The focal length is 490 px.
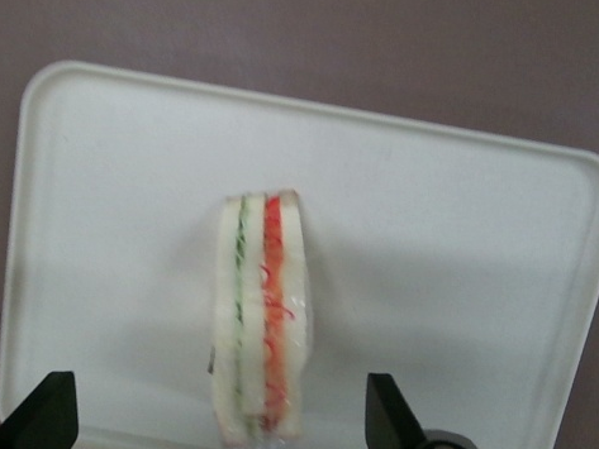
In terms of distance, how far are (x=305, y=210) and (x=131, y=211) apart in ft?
0.378

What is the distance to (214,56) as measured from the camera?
11.99 inches

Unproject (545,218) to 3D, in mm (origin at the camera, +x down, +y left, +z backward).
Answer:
(-4, -156, -325)

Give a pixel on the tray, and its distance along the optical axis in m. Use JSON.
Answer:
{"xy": [450, 229], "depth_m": 0.324}

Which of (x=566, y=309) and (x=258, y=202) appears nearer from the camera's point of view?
(x=258, y=202)

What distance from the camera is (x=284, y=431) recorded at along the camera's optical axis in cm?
23.4

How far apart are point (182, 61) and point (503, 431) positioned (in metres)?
0.327

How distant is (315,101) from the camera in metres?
0.311

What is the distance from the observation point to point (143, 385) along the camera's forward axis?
1.102 feet

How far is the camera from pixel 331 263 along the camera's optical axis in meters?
0.326

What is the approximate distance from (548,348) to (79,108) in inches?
13.65

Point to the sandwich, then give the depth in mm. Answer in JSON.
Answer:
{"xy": [261, 318], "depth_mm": 264}

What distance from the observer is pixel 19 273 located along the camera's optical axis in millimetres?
320

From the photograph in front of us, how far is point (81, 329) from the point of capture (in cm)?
32.8

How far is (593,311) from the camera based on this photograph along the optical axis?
33.5 cm

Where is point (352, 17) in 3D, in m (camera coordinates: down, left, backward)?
(-0.127, -0.032, -0.303)

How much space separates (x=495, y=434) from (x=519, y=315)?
0.086 meters

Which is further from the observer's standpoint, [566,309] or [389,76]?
[566,309]
